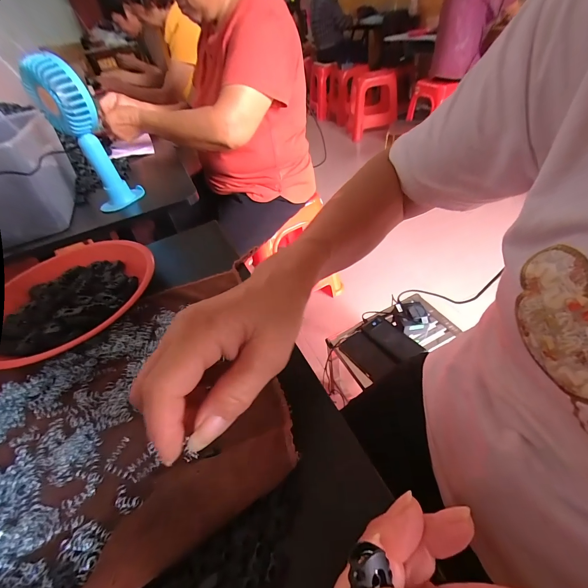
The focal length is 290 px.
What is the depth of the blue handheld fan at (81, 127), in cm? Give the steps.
Endpoints: (32, 53), (128, 206)
Actual size ≈ 30.5 cm
Apparent size = √((128 - 32)² + (206 - 53)²) = 181 px
Depth = focal length × actual size / apparent size = 290 × 30.5 / 181 = 48.9 cm
